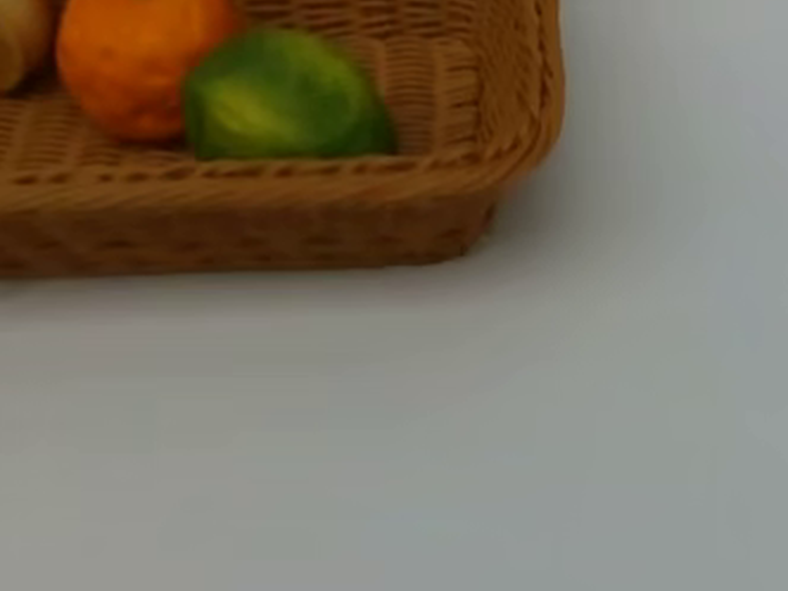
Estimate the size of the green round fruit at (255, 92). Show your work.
Physical size ≈ 6.9 cm
Endpoints: (183, 92), (376, 92)
Size in pixels = 376 - 183 = 193 px
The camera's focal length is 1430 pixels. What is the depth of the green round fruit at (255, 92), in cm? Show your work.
Depth = focal length · physical size / size in pixels = 1430 · 6.9 / 193 = 51.1 cm
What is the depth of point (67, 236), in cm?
51.1
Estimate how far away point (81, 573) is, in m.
0.456
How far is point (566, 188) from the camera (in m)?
0.575
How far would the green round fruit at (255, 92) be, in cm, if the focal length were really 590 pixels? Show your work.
Depth = focal length · physical size / size in pixels = 590 · 6.9 / 193 = 21.1 cm
